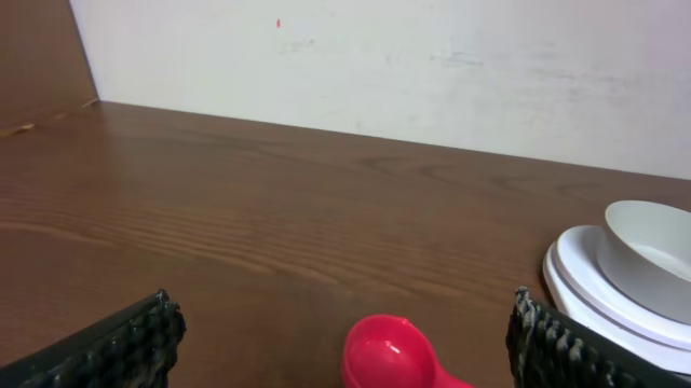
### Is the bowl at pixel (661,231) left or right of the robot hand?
Right

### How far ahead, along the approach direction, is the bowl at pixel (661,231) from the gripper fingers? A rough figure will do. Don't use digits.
Two hundred eleven millimetres

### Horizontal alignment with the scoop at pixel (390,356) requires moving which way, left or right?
Right

